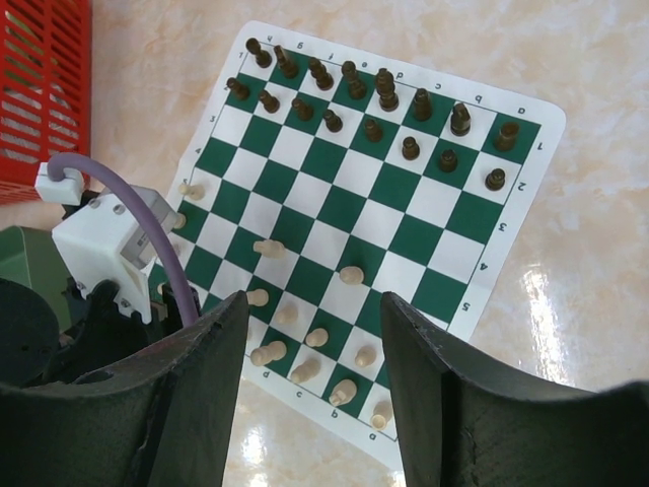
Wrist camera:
**in this photo, which way does the green tray at <30, 259> have to slide to end up at the smooth cream-white pawn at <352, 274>: right or left?**
right

**Would translating the board at <429, 235> in the image's +x direction increase its horizontal distance from the gripper? (Y/N)**
Y

**Say the robot moves its gripper 0.07 m forward in the direction it's pointing. Would the fingertips end up short of where they'd be level with the board at <429, 235>? (Y/N)**
Y

